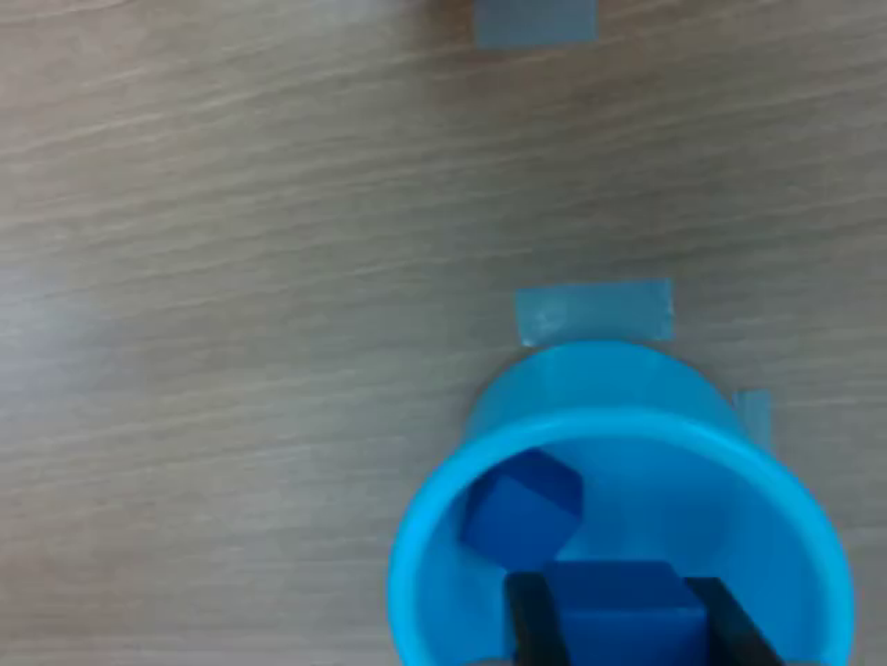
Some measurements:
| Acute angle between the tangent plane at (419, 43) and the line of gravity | 90° |
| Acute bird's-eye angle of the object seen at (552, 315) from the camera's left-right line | 6° |
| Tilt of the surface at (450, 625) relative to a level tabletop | 88° |
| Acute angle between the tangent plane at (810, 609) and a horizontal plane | 78° |
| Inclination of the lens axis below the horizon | 70° |
